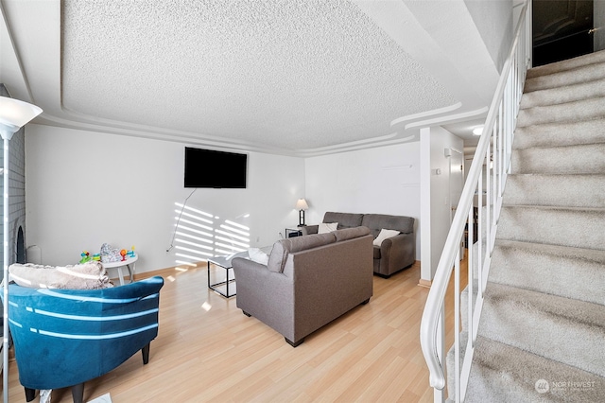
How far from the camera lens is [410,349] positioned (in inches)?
84.8

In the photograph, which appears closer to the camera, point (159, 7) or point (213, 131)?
point (159, 7)

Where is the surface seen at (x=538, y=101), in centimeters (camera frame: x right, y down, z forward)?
(203, -86, 218)

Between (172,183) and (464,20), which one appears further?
(172,183)

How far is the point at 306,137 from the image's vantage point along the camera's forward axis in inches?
179

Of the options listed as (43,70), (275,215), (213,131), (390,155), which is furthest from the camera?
(275,215)

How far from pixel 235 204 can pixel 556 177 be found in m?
4.70

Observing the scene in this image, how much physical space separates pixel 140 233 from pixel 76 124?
1735 mm

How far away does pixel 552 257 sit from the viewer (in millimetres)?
1240

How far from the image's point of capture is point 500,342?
1184mm

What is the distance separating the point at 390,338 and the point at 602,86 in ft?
8.59

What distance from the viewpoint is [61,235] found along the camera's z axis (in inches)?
136

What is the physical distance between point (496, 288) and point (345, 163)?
4629 mm

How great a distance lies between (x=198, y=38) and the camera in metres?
1.62

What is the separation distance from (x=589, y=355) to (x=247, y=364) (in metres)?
1.99

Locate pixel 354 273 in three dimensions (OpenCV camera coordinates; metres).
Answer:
(0.58, 0.80, 2.80)

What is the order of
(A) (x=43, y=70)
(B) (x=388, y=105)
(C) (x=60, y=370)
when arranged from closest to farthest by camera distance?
(C) (x=60, y=370) < (A) (x=43, y=70) < (B) (x=388, y=105)

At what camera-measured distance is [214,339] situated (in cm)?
237

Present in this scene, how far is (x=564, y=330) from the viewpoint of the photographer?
41.0 inches

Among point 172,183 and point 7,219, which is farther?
point 172,183

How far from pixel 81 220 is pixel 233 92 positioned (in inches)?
119

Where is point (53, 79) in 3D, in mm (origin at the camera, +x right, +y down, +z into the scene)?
(-2016, -983, 2051)

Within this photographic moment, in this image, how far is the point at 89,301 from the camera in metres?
1.60
